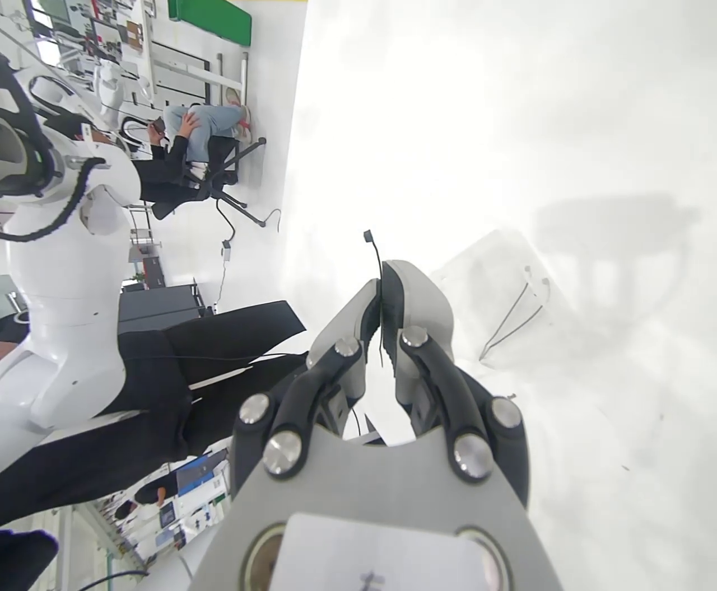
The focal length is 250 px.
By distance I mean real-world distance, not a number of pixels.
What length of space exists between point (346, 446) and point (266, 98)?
2.495 m

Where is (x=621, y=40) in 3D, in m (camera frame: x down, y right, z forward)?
(-0.139, 0.142, 0.146)

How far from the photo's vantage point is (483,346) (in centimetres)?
23.0

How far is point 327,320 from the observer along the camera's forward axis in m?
0.422

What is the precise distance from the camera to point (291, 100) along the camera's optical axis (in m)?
1.687

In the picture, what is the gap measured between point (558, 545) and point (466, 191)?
0.311 m

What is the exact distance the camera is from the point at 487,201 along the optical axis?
0.213 meters

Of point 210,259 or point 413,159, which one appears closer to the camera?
point 413,159

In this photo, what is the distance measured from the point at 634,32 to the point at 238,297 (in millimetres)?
3596

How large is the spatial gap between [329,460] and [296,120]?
0.474 m

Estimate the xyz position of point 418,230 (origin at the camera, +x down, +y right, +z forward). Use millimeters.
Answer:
(-49, 41, 268)

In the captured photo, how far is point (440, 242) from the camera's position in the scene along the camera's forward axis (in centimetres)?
25.0

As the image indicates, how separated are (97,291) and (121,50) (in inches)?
99.18

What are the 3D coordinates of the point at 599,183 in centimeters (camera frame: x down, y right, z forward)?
(-6.1, 14.2, 16.2)

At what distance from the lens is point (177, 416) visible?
56.8 centimetres

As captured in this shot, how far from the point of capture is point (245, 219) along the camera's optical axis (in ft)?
8.714

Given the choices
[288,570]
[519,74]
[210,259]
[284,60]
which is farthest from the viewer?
[210,259]

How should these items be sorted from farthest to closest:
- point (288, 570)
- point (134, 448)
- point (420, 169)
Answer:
1. point (134, 448)
2. point (420, 169)
3. point (288, 570)

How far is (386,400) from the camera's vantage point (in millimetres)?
341

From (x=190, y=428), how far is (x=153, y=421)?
0.260 ft

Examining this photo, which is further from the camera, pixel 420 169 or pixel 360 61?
pixel 360 61

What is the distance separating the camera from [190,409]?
60.1 centimetres

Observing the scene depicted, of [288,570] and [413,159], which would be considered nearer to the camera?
[288,570]
